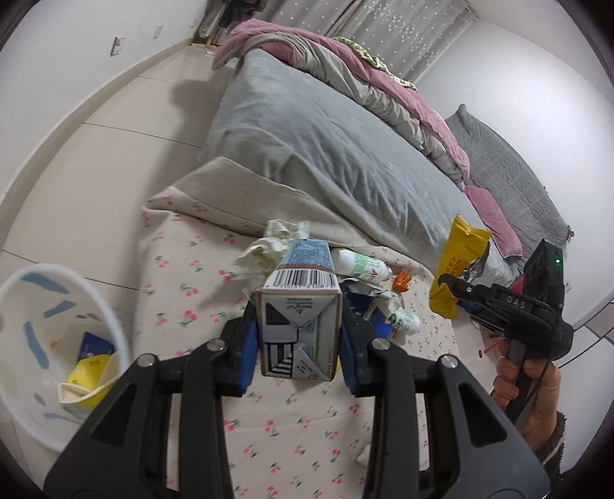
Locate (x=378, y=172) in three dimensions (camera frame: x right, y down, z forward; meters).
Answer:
(0.127, -0.109, 0.344)

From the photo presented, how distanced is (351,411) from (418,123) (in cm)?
119.8

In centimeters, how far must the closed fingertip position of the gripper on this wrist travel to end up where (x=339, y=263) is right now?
19.1

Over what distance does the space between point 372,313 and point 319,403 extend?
13.5cm

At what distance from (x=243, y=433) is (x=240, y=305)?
0.431 feet

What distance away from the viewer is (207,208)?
24.4 centimetres

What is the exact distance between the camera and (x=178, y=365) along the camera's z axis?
0.067 m

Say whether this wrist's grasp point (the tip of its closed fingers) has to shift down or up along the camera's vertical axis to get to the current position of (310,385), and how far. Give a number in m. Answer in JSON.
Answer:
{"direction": "down", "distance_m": 0.118}

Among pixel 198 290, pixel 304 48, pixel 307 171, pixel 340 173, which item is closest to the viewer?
pixel 198 290

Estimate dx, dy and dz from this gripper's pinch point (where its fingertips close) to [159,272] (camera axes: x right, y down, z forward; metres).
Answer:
(-0.133, -0.006, 0.069)

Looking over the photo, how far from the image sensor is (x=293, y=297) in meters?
0.090

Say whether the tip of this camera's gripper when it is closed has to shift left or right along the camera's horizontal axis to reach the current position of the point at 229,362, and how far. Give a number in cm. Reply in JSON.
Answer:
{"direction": "left", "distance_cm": 2.3}

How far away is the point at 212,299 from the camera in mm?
220

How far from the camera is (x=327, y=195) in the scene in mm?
283

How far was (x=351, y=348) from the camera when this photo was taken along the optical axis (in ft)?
0.250

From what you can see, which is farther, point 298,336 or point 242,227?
point 242,227

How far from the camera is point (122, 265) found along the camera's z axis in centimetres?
44.1

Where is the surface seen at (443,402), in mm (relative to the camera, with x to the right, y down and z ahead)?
(43, 47, 48)

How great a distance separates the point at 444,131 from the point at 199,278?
146.2 centimetres

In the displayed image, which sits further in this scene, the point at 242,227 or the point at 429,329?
the point at 429,329

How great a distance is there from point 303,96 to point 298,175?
0.547 ft

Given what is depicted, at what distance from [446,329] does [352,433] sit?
1.105ft

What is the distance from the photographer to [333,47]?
2.356 feet

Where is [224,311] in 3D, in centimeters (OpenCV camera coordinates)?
(-7.3, 6.9, 22.0)

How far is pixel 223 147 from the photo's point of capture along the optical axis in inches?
9.34

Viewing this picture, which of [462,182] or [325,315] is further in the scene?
[462,182]

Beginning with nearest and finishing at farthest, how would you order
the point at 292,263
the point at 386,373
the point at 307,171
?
the point at 386,373, the point at 292,263, the point at 307,171
